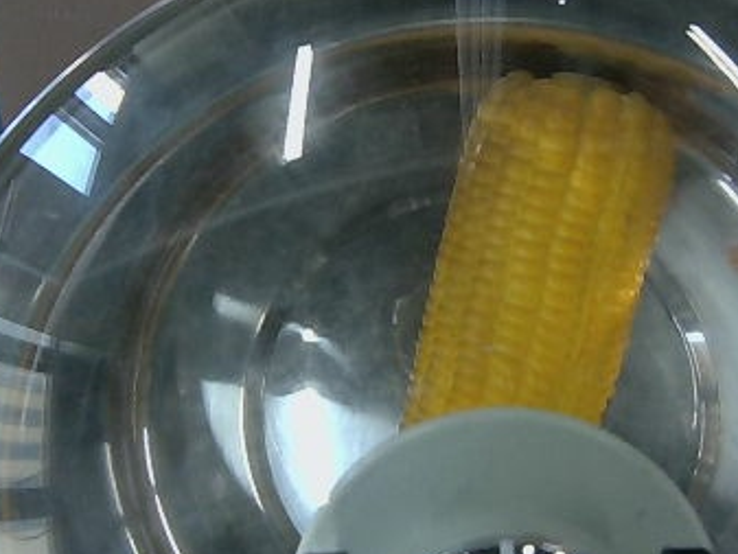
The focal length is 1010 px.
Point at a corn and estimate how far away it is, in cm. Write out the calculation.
Position in the image: (566, 176)
Edges: (443, 237), (638, 287)
Span in pixels = √((638 − 443)² + (287 − 237)²) = 201 px
Real span ≈ 4.8 cm
Depth = focal length × real span ÷ span in pixels = 1010 × 4.8 ÷ 201 = 24.1 cm
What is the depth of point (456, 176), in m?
0.249
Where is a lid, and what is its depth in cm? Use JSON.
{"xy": [147, 351], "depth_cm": 25.2}
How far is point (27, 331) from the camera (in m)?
0.211
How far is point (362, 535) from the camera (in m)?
0.160
